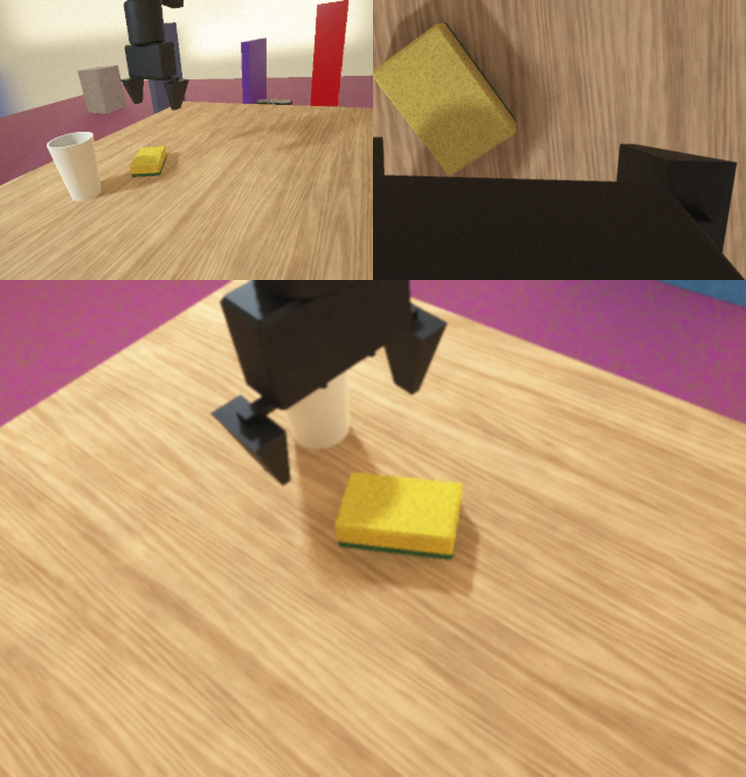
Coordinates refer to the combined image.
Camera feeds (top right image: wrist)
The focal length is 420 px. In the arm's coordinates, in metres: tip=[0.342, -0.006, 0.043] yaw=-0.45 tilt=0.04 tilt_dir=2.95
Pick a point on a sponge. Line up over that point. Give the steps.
Sponge: pixel (445, 98)
Spot straight below the gripper: (509, 89)
Offset right in the image ~ -0.041 m
Offset up in the image ~ -0.002 m
Image right, in the arm's axes = (cos(yaw), sin(yaw)) = (cos(-0.45), sin(-0.45)) = (0.900, -0.435)
Image up, in the arm's axes = (-sin(yaw), cos(yaw)) = (0.435, 0.900)
Move = offset right * image right + offset up * image up = -0.041 * (0.900, -0.435) + (-0.002) * (0.435, 0.900) = (-0.038, 0.016) m
New position = tip + move = (0.342, -0.006) + (-0.038, 0.016) = (0.304, 0.010) m
Distance to move = sqrt((-0.038)**2 + 0.016**2) = 0.041 m
Lined up already (within 0.02 m)? 0.041 >= 0.02, so no
